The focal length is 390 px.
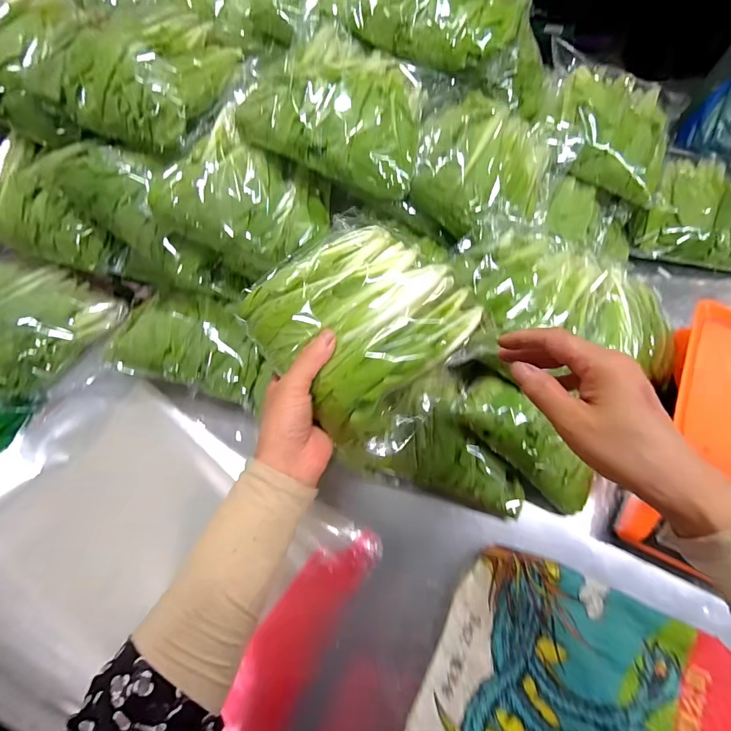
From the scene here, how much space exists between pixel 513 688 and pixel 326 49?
0.747 metres

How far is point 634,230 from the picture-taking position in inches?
23.71

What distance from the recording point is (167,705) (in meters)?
0.240

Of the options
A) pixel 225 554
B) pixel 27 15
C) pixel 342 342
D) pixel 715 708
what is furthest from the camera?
pixel 27 15

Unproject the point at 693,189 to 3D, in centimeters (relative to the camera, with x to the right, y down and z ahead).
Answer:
(50.1, -26.9, 59.7)

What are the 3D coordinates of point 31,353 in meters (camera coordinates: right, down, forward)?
(-0.419, -0.015, 0.490)

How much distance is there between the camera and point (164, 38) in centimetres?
42.9

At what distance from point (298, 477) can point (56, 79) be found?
1.634 feet

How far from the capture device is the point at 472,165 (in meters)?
0.455

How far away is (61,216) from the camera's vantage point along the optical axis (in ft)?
1.560

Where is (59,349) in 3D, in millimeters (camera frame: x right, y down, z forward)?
(-394, -20, 503)

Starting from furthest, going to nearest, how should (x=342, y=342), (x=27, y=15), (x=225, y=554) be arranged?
(x=27, y=15), (x=342, y=342), (x=225, y=554)

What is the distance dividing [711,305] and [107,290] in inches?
31.41

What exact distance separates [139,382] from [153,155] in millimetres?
287

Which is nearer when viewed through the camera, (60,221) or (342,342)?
(342,342)

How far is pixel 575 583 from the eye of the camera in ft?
1.495

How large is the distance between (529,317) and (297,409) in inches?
10.60

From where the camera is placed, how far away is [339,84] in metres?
0.417

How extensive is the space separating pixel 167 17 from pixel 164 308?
34.0cm

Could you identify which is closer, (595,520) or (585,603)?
(585,603)

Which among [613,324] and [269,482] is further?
[613,324]

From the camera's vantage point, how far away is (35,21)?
47.1 centimetres

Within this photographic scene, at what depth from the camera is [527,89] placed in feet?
1.802
